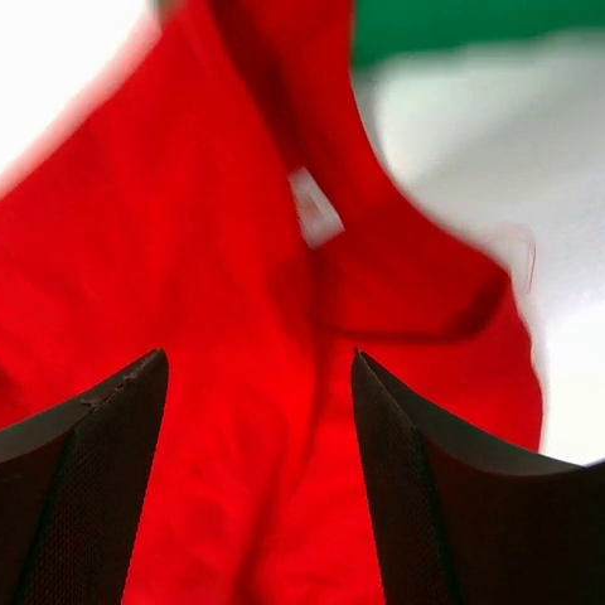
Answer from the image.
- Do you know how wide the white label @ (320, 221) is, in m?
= 0.014
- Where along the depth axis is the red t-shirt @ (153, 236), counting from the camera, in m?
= 0.226
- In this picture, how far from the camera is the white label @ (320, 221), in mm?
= 208
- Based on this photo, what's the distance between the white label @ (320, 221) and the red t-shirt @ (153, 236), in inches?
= 3.0
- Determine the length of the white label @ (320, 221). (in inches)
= 1.2
